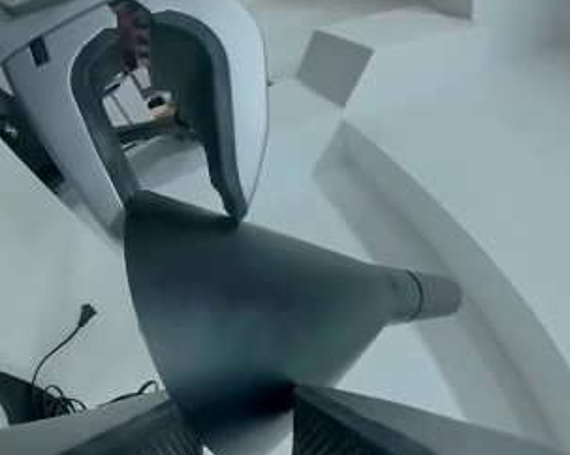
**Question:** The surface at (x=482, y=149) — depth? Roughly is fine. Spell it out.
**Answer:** Sixty-nine centimetres

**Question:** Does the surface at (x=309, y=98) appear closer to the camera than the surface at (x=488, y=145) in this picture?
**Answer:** No

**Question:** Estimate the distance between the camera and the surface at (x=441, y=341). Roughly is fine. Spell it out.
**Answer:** Fifty-seven centimetres

